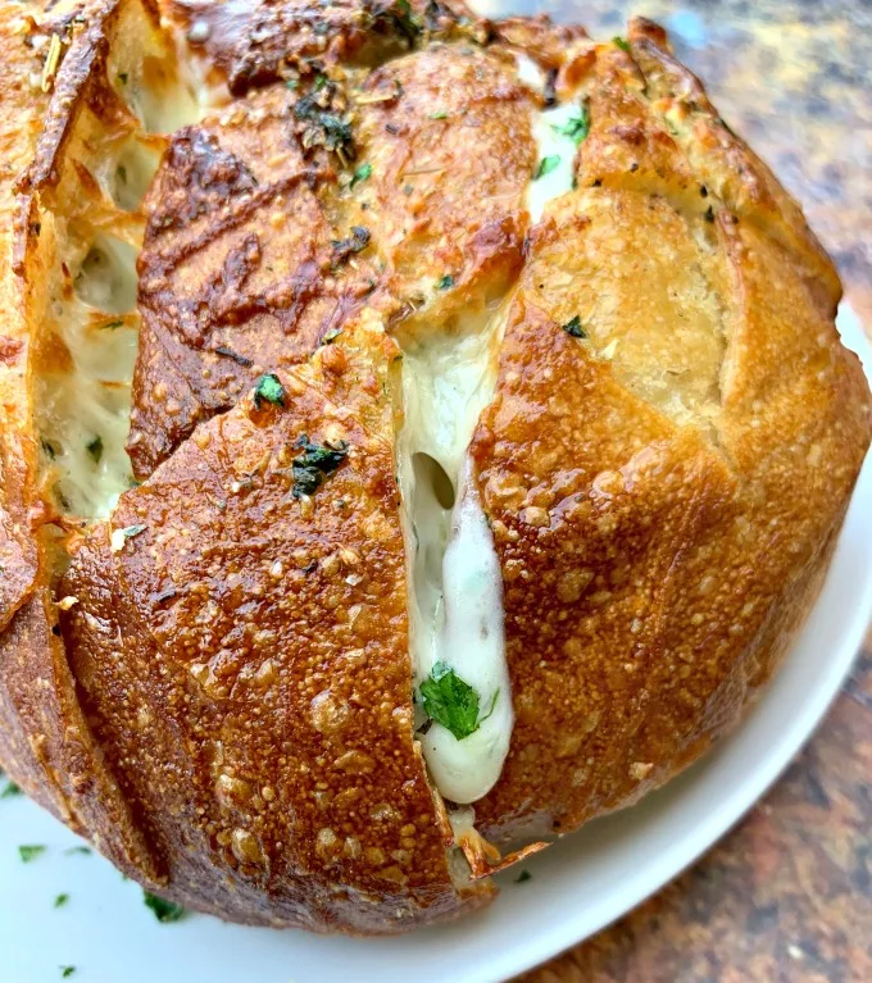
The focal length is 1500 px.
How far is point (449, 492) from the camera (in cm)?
28.5
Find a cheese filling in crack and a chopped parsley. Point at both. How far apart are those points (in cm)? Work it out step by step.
Cheese filling in crack: at (453, 565), depth ~ 27.5 cm
Chopped parsley: at (453, 701), depth ~ 27.3 cm
Offset across the image ~ 2.5 cm
Depth offset = 27.5 - 27.3 = 0.2 cm
Total distance = sqrt(offset across the image**2 + depth offset**2) = sqrt(2.5**2 + 0.2**2) = 2.5 cm
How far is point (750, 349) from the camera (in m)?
0.284
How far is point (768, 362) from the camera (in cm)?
28.6
